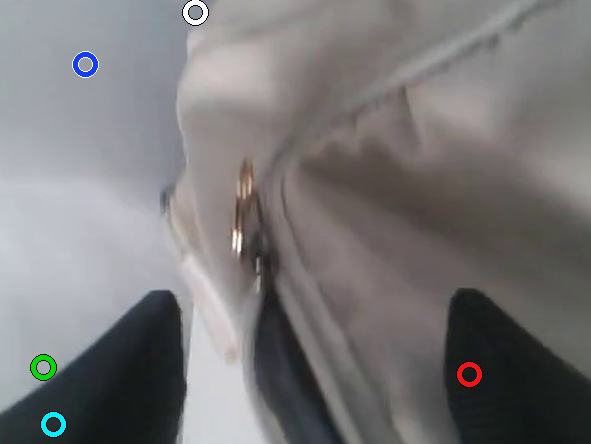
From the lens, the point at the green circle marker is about forty-eight centimetres away.
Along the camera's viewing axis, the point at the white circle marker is fifty-six centimetres out.
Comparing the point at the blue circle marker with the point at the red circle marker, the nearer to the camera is the point at the red circle marker.
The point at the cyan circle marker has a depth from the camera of eight centimetres.
